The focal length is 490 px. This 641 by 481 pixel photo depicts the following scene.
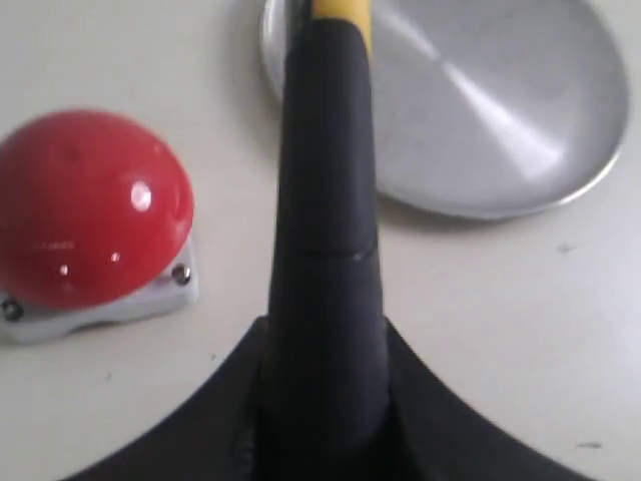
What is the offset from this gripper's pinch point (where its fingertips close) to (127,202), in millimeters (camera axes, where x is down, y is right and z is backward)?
(-38, -76, -74)

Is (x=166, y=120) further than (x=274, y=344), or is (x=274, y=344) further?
(x=166, y=120)

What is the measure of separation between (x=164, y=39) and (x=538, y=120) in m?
0.259

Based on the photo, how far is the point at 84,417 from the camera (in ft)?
0.734

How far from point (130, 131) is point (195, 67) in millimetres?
126

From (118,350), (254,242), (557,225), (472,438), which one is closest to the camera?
(472,438)

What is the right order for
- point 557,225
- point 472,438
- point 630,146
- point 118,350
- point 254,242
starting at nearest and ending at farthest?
point 472,438 < point 118,350 < point 254,242 < point 557,225 < point 630,146

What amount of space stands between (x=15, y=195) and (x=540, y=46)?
356 millimetres

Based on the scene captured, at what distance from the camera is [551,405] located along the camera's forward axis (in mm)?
254

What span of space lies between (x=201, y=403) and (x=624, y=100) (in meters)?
0.371

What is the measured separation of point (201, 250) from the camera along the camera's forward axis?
0.876 ft

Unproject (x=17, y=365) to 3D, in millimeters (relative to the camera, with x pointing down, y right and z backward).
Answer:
(68, -139, -229)

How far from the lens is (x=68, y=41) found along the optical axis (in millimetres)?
319

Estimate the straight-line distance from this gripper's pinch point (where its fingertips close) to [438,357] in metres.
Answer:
0.155

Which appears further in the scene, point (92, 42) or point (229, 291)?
point (92, 42)

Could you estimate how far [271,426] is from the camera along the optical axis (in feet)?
0.232

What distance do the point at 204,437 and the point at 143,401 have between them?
185 mm

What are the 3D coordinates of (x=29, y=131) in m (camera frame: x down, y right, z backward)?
(-0.034, -0.115, -0.198)

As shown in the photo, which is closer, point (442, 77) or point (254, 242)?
point (254, 242)

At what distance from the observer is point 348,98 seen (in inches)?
3.39

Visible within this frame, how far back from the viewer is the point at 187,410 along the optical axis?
7.1 cm

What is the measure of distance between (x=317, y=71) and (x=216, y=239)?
19.5 cm

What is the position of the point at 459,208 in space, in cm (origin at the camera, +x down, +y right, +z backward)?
(-0.6, 8.3, -29.4)

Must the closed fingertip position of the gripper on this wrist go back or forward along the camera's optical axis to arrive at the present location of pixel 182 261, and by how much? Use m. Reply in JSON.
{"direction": "forward", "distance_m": 0.122}

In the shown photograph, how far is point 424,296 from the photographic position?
272 mm

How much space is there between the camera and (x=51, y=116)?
0.676 ft

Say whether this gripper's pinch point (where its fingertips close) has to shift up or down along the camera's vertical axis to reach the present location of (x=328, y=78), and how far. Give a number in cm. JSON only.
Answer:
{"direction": "up", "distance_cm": 5.6}
